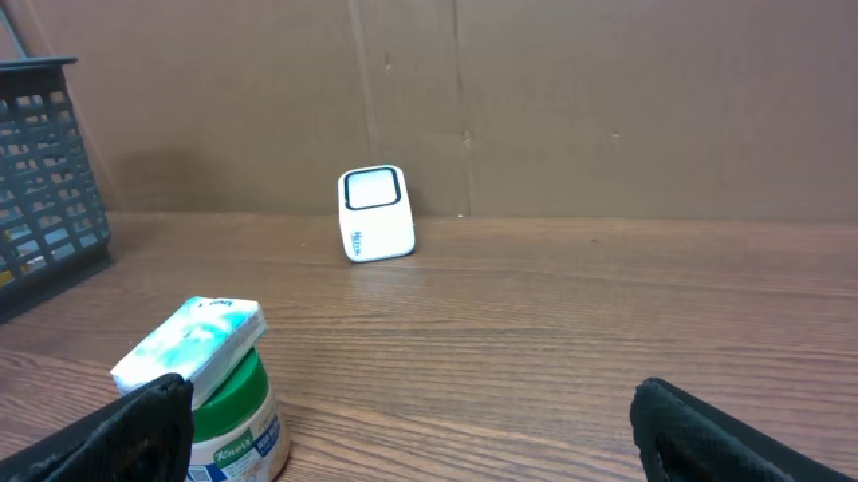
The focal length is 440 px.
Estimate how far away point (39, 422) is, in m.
0.360
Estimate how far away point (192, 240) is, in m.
0.694
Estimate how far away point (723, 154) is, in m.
0.510
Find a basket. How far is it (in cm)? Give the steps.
Position in the image: (55, 232)
Edges: (54, 58), (54, 273)
Apparent size = 273 − 58 = 215 px
True size ≈ 26.7 cm
Depth = focal length × true size / apparent size = 440 × 26.7 / 215 = 54.6 cm
